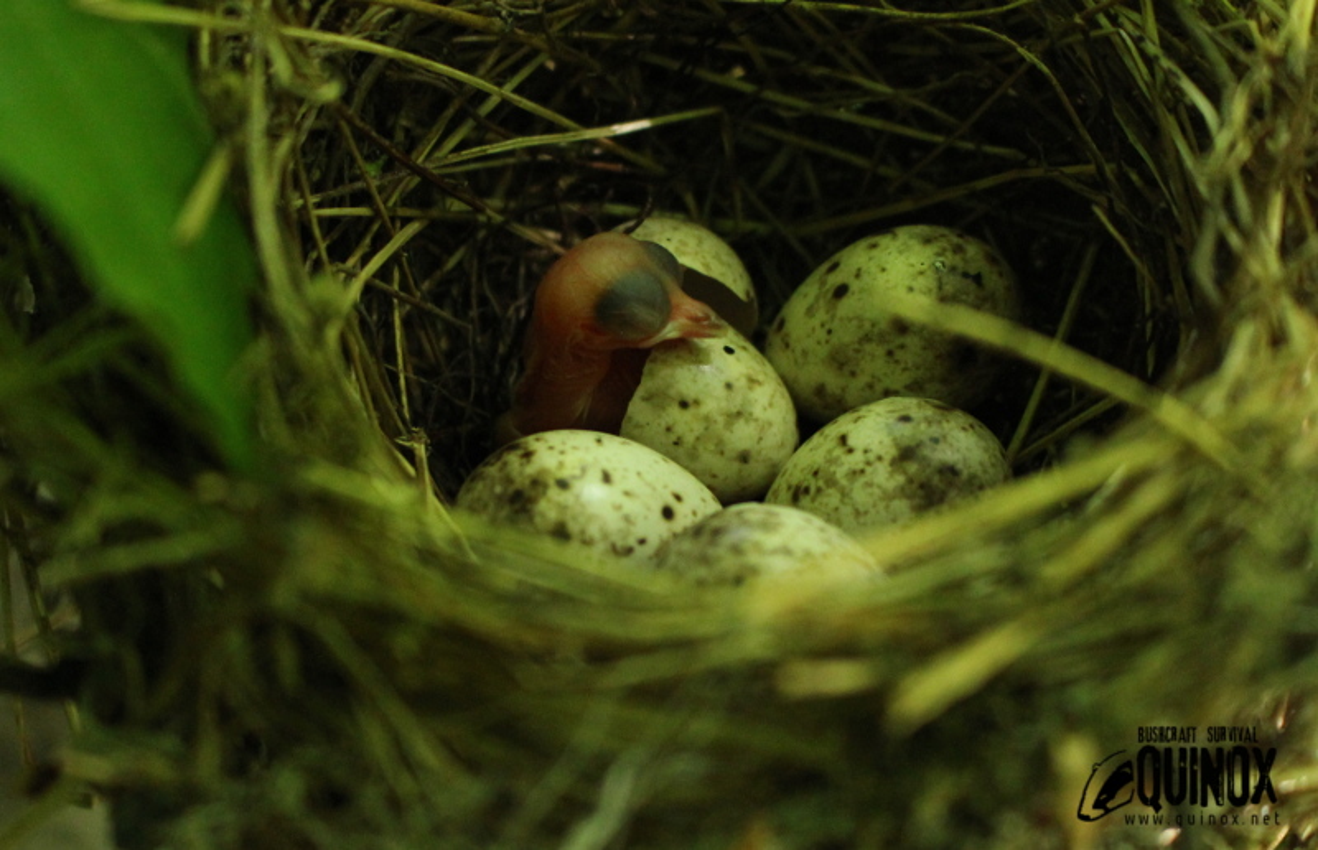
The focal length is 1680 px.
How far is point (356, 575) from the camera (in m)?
0.10
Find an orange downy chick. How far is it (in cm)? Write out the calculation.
Pixel: (598, 333)
Endpoints: (503, 442), (664, 249)
Apparent size = sqrt((664 - 503)^2 + (442 - 249)^2) = 251 px
Real size: about 2.1 cm
Distance from the camera = focal length * real size / apparent size = 1680 * 2.1 / 251 = 14.1 cm
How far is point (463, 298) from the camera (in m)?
0.15
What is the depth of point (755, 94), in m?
0.15
